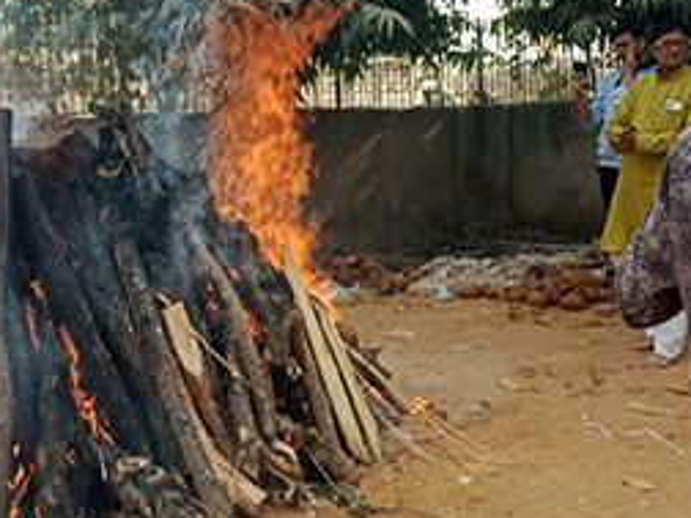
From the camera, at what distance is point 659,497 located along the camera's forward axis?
286cm

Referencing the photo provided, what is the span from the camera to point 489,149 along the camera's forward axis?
127 inches

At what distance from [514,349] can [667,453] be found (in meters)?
0.63

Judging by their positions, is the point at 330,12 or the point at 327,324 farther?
the point at 327,324

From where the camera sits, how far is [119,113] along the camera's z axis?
3220 millimetres

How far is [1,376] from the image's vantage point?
3.28m

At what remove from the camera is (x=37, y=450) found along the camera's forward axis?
3.30 metres

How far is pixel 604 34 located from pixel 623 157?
12.9 inches

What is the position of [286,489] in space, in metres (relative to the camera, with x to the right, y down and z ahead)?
(-0.18, 0.70, 3.45)

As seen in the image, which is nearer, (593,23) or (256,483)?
(593,23)

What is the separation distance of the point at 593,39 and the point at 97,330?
5.54 feet

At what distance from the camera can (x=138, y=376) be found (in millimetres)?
3421

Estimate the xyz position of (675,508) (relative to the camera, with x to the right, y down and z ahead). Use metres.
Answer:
(0.80, 0.61, 2.78)

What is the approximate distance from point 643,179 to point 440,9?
0.69m

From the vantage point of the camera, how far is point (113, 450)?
332 centimetres

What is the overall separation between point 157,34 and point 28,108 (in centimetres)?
43

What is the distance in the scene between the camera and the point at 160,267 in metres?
3.59

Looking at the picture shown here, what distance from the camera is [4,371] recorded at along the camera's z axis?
3.28m

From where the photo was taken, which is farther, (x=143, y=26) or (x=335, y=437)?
(x=335, y=437)

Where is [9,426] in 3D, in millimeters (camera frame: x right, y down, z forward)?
(-999, 495, 3307)

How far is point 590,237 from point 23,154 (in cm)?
164
